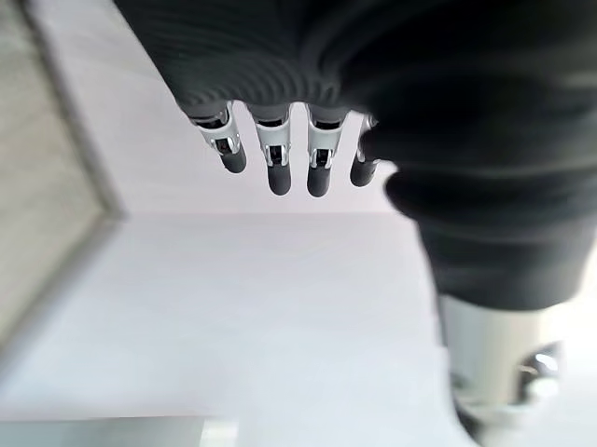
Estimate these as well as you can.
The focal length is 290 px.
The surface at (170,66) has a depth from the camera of 0.075 m.
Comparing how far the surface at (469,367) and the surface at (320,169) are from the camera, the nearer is the surface at (469,367).
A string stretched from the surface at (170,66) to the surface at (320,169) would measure 0.103 m.
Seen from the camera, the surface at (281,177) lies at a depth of 0.184 m.
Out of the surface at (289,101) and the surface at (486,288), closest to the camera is the surface at (486,288).
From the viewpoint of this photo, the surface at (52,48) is 0.903 m away.
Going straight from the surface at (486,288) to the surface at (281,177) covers 0.142 m.
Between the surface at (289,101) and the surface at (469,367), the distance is 0.084 m.
